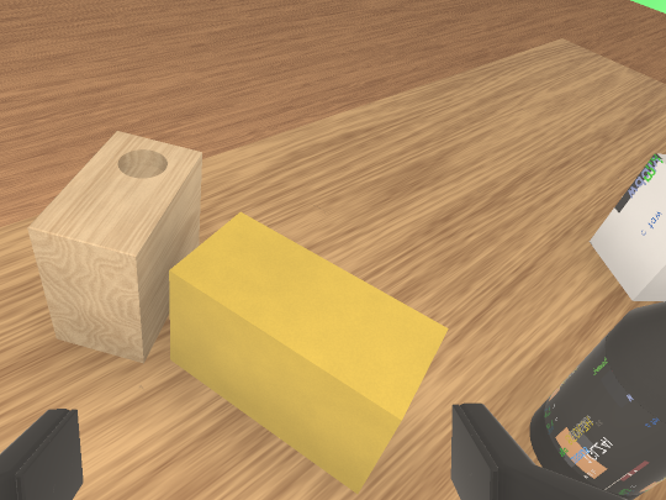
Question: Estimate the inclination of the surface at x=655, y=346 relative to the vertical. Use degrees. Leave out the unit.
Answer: 27

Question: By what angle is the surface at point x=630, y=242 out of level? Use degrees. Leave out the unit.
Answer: 90

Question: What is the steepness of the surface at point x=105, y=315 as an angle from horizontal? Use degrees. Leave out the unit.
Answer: 90

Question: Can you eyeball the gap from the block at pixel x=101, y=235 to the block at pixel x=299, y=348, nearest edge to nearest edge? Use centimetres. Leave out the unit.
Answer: 1

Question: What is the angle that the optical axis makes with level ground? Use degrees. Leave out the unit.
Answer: 44

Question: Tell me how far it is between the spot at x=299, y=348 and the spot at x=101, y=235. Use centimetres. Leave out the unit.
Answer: 8

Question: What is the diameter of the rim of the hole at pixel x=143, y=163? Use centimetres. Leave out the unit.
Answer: 2

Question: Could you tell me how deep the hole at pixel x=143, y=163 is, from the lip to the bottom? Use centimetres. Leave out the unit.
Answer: 1

